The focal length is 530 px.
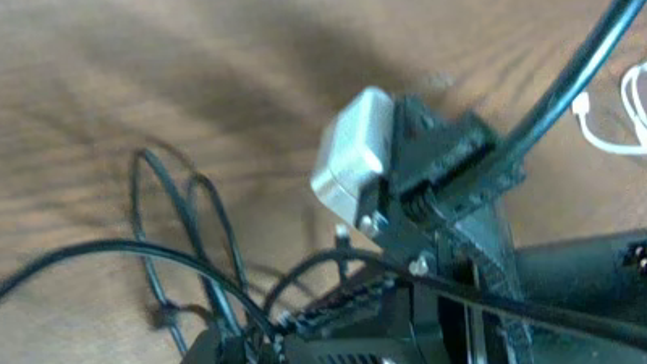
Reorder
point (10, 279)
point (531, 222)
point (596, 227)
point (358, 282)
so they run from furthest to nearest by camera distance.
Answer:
1. point (596, 227)
2. point (531, 222)
3. point (10, 279)
4. point (358, 282)

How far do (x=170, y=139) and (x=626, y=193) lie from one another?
0.46m

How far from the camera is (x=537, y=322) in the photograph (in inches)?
6.31

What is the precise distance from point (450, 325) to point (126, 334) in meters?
0.21

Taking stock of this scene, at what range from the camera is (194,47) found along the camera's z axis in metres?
0.39

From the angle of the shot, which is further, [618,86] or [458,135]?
[618,86]

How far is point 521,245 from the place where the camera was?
1.571 feet

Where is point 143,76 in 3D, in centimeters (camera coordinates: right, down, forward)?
(-13.1, -7.6, 36.6)

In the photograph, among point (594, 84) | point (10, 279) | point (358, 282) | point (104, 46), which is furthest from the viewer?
point (594, 84)

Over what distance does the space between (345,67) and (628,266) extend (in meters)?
0.32

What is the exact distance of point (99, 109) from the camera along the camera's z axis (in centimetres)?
34.3

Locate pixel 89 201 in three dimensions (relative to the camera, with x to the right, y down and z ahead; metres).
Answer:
(-0.150, 0.012, 0.320)

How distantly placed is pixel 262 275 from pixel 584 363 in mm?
226

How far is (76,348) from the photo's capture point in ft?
0.95

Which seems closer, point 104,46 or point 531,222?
point 104,46

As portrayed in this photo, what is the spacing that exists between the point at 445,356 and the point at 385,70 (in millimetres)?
337

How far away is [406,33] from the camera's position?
50.5 cm

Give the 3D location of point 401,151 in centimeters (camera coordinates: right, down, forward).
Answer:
(2.2, -0.9, 15.6)

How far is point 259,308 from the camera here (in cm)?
34.9

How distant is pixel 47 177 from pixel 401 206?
0.835 ft

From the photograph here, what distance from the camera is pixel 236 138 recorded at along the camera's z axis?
1.264ft

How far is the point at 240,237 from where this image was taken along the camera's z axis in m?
0.36

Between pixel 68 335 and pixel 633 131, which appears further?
pixel 633 131
